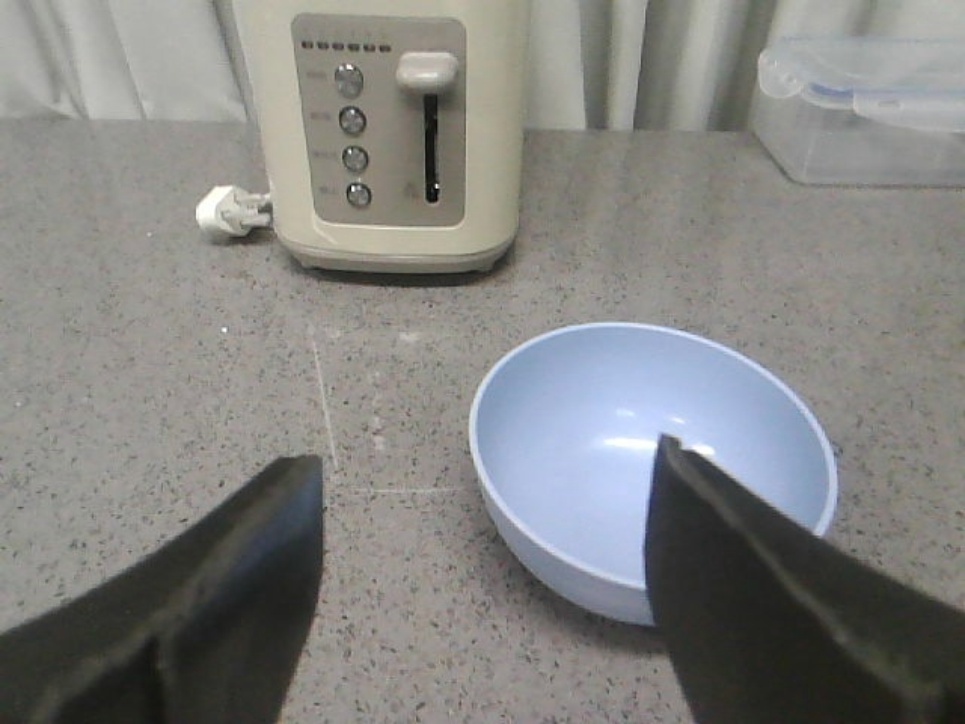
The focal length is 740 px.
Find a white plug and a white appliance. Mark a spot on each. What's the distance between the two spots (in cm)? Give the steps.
White plug: at (229, 211), depth: about 46.8 cm
White appliance: at (389, 106), depth: about 37.3 cm
Difference across the image: about 11.9 cm
Depth difference = 46.8 - 37.3 = 9.5 cm
Straight-line distance = sqrt(difference across the image^2 + depth difference^2) = sqrt(11.9^2 + 9.5^2) = 15.2 cm
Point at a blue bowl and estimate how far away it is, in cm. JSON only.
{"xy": [570, 414], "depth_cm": 33.5}
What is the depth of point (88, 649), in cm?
6.4
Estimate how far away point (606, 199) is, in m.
0.548
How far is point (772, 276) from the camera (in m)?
0.469
